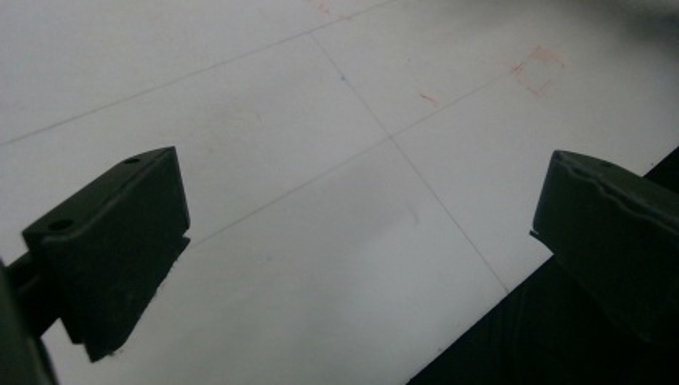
> Is the spot at pixel 343,265 more than 30 centimetres from where the picture was taken? Write 1 for yes and 0 for no.
0
> Tell me how far into the scene the spot at pixel 508,294 sits, measured from the camera.
About 18.5 centimetres.
> closest to cam between the spot at pixel 486,85 and the spot at pixel 189,145?
The spot at pixel 189,145.
> I'm checking: the spot at pixel 441,247 further than 8 centimetres from the camera? Write 1 for yes and 0 for no.
1
> Estimate depth: the spot at pixel 2,185.
About 16.3 centimetres.
> What is the distance between the camera and the spot at pixel 258,320?
About 16.0 centimetres.
